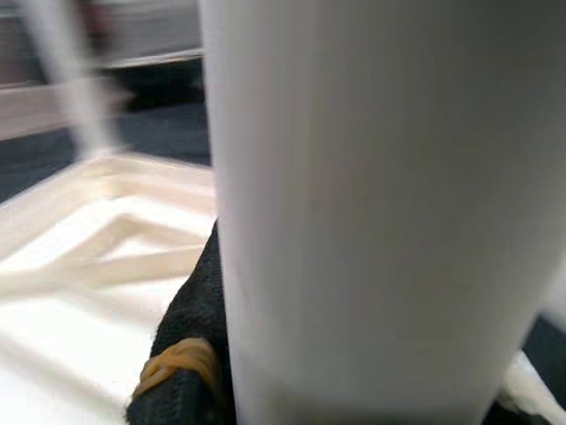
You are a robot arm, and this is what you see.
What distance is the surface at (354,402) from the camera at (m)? Around 0.069 meters
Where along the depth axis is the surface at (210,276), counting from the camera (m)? Around 0.075 meters
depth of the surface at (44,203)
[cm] Around 29.5 centimeters
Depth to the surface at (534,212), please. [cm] Around 5.2 centimeters
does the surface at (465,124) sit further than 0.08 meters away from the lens No
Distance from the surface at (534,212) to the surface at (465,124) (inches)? Around 0.7 inches
